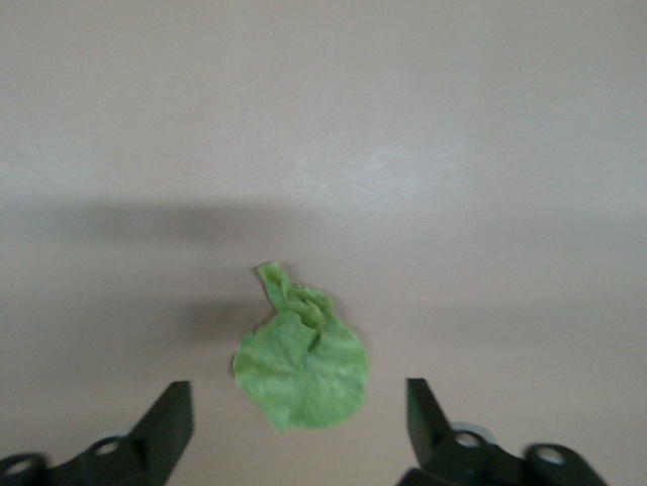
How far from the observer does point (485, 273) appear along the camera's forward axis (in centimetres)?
33.1

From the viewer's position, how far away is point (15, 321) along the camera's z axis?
303mm

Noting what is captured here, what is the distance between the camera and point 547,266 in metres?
0.335

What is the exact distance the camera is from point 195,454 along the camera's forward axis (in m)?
0.327

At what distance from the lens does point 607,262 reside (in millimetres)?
339

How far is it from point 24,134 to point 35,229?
7.1cm

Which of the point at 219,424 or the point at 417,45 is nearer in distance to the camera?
the point at 417,45

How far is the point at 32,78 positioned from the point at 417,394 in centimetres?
33.6

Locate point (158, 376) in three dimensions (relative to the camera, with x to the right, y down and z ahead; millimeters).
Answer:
(-137, 107, 317)

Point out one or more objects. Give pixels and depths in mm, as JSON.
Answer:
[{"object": "lettuce", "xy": [300, 362], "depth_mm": 318}]

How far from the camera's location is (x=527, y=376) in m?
0.345

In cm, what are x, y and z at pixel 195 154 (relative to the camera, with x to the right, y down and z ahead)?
(-10.0, -6.9, 30.0)

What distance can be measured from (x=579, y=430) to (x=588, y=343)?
0.083 metres

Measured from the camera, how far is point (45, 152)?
290mm

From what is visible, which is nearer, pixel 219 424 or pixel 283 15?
pixel 283 15

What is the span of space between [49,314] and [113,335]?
51mm

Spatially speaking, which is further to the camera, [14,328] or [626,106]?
[626,106]

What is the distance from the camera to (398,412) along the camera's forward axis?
339mm
